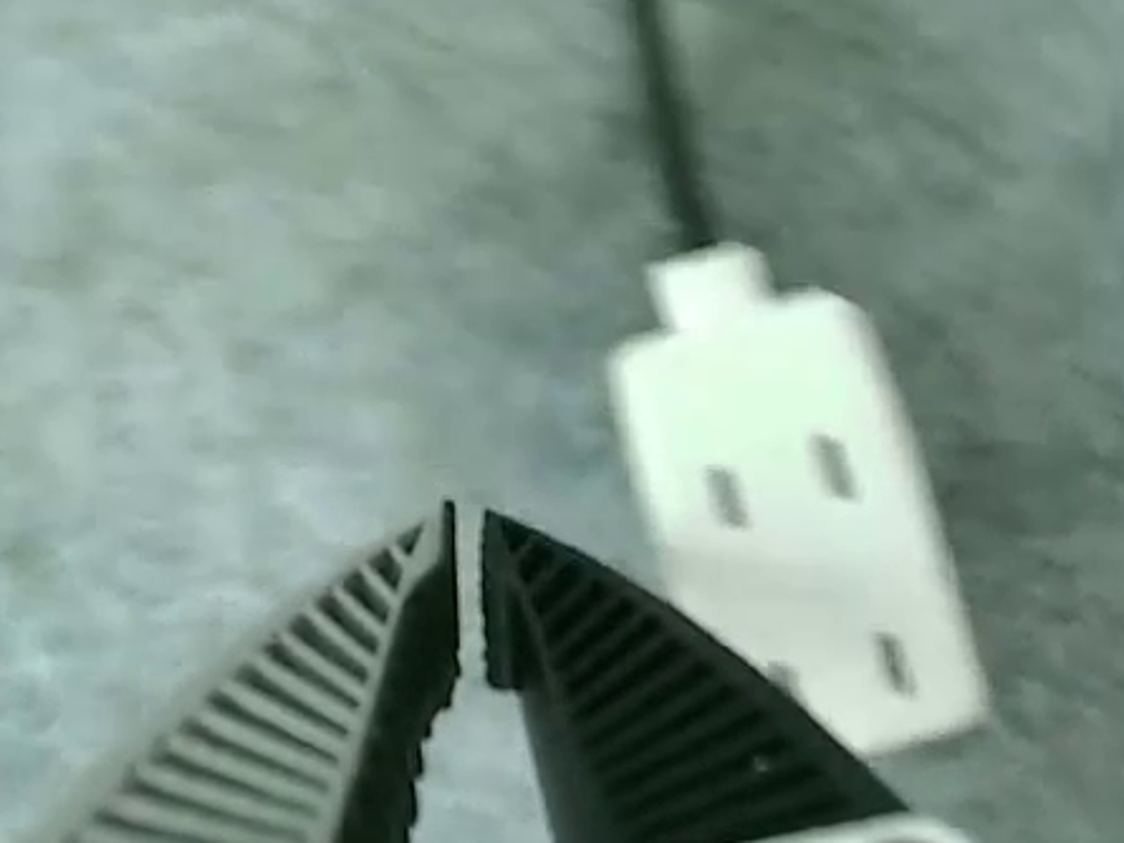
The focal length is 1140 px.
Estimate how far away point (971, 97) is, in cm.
13.5
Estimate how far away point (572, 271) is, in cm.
14.2
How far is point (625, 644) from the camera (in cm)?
10.3
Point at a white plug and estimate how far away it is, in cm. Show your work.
Position in the image: (779, 480)
Endpoints: (659, 544), (919, 463)
Size in the image = √((919 - 659)² + (544 - 463)²) = 272 px
True size ≈ 2.9 cm
Distance from the camera = focal length × true size / size in the image = 1140 × 2.9 / 272 = 12.2 cm
